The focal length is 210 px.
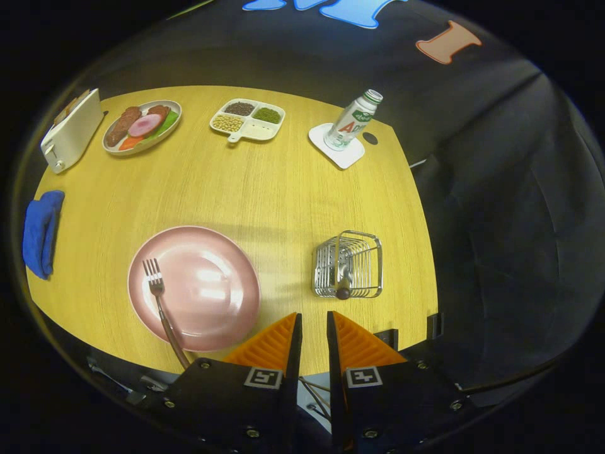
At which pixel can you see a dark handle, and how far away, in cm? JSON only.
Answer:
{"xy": [159, 299], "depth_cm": 24.1}

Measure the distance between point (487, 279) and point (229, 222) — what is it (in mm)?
851

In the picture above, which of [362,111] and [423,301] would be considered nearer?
[362,111]

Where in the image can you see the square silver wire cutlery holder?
(349,265)

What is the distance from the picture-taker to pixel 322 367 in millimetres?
288

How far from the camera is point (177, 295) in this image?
25.5 cm

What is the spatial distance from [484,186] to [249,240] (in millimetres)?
773

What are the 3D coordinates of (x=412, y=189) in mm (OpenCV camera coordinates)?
(333, -136, 560)

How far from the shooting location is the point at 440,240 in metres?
0.71

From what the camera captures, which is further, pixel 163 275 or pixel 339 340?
pixel 163 275

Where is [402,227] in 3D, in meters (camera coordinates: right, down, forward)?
(0.251, 0.001, 0.479)

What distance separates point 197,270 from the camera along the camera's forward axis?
0.28 m

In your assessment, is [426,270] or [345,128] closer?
[345,128]

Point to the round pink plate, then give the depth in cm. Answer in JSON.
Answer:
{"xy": [206, 265], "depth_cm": 28.8}

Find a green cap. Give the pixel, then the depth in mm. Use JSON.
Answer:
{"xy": [374, 96], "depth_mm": 321}

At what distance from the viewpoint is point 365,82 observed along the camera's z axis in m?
0.49

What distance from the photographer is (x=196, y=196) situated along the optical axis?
334 mm

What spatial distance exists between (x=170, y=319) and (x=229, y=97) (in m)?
0.64

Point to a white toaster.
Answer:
(71,132)

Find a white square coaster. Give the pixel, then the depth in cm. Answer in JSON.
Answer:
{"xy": [338, 157], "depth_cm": 48.0}

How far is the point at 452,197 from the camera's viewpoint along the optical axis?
642 millimetres

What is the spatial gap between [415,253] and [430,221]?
38.9 cm

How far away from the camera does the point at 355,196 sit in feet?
1.51
